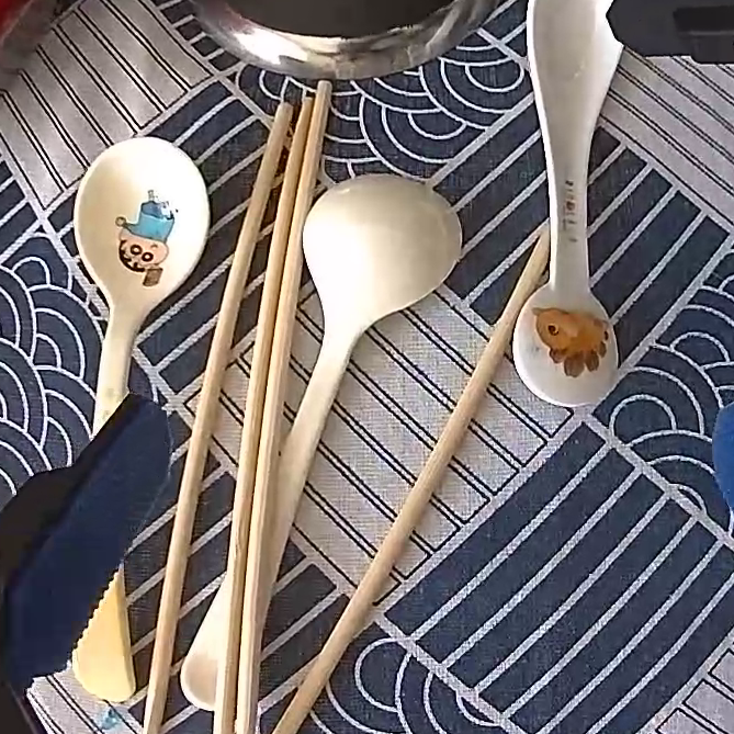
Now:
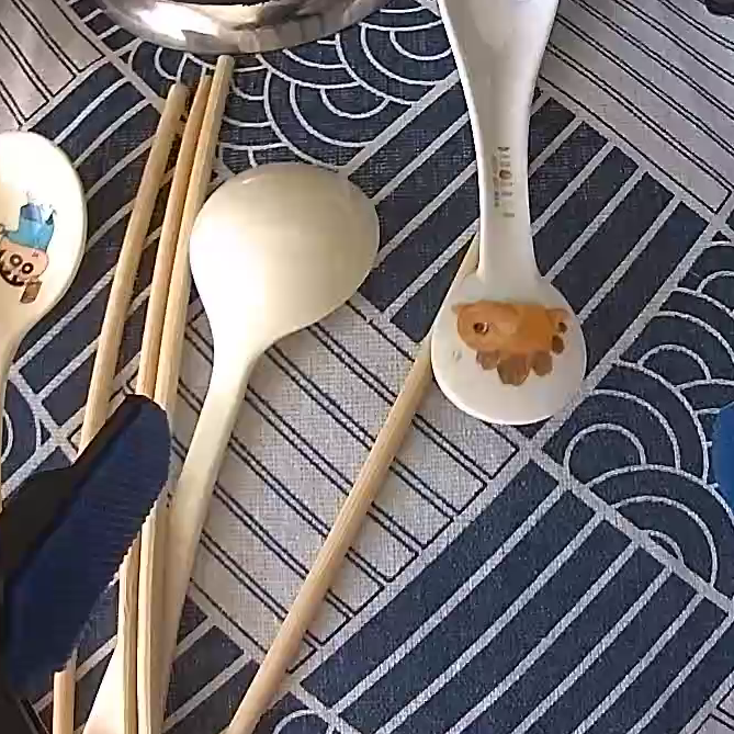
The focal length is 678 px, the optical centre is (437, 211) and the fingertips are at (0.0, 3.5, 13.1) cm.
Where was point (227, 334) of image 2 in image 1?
[335, 315]
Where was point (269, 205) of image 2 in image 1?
[369, 209]
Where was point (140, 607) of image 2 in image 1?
[250, 545]
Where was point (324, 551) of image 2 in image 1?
[410, 497]
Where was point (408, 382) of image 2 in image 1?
[484, 356]
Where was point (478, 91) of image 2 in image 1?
[552, 128]
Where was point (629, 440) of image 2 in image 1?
[662, 409]
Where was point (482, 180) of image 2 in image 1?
[553, 205]
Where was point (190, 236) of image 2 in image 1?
[302, 233]
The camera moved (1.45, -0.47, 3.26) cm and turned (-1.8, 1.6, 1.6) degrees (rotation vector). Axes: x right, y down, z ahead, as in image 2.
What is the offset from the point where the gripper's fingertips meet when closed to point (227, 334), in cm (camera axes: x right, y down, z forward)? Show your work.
In image 1: (335, 315)
Lens distortion: too large to triangulate
Estimated depth: about 13.5 cm
Right of the camera: about -4.4 cm
Down from the camera: about 2.6 cm
Offset = (right, down, depth) - fingertips = (-4.4, 2.6, 13.5) - (0.0, 3.5, 13.1) = (-4.4, -0.9, 0.4) cm
Between the fingers? maybe
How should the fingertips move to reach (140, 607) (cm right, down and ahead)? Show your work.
In image 1: (250, 545)
Lens distortion: too large to triangulate
Estimated depth: about 11.2 cm
Right of the camera: about -6.1 cm
Down from the camera: about 8.1 cm
Offset = (right, down, depth) - fingertips = (-6.1, 8.1, 11.2) - (0.0, 3.5, 13.1) = (-6.1, 4.6, -1.9) cm
Between the fingers? no
